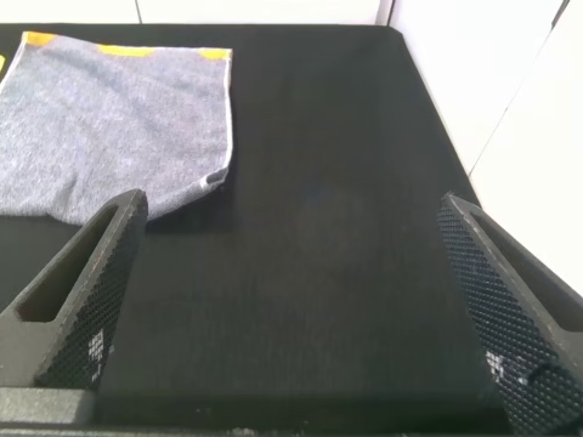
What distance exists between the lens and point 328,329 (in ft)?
1.04

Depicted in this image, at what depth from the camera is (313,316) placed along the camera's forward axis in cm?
32.3

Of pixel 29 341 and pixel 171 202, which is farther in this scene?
pixel 171 202

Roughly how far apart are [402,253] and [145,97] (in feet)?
1.21

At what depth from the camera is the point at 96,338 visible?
0.09 metres

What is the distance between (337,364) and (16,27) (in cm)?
73.5

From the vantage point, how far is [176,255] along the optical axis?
353 millimetres

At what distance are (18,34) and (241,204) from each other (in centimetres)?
52.6

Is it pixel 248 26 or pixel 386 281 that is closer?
pixel 386 281

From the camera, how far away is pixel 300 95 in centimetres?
53.6

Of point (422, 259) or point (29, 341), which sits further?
point (422, 259)

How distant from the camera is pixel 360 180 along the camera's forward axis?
433 millimetres

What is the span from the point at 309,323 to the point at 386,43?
51.2cm

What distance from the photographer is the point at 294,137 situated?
1.559 ft

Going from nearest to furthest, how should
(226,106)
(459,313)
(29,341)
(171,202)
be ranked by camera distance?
(29,341)
(459,313)
(171,202)
(226,106)

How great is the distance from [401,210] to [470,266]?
30.5 centimetres

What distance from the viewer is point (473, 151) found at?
45.5 centimetres

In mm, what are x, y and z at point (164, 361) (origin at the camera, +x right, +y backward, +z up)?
(-96, -290, -108)

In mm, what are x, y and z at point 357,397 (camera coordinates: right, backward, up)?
(47, -286, -129)

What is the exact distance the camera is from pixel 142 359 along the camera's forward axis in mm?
290

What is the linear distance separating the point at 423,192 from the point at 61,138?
41.1cm

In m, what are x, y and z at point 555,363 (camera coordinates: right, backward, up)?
(0.050, -0.078, -0.027)

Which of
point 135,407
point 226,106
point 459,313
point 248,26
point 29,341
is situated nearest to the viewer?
point 29,341
